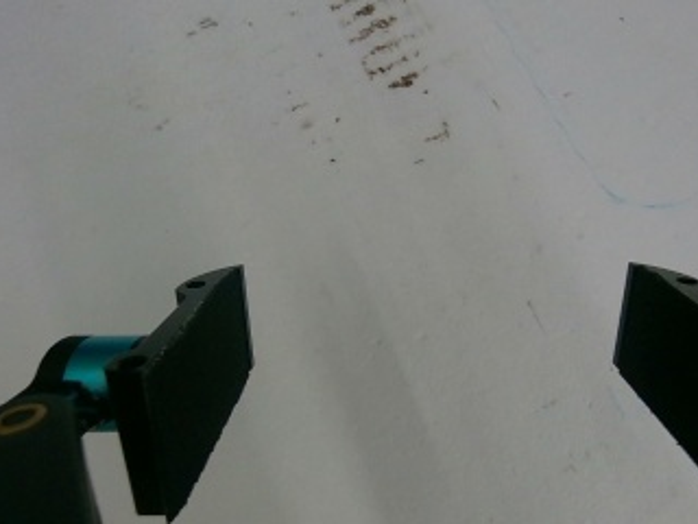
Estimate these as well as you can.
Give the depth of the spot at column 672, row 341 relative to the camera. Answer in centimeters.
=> 8.1 cm
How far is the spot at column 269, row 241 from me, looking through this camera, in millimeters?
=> 219 mm
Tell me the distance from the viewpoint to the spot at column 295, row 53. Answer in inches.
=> 9.5 in
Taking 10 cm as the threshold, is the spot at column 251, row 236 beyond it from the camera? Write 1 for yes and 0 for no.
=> 1
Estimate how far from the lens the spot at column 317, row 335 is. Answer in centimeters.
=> 20.9 cm
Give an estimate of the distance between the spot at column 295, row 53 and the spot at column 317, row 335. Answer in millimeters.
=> 141 mm
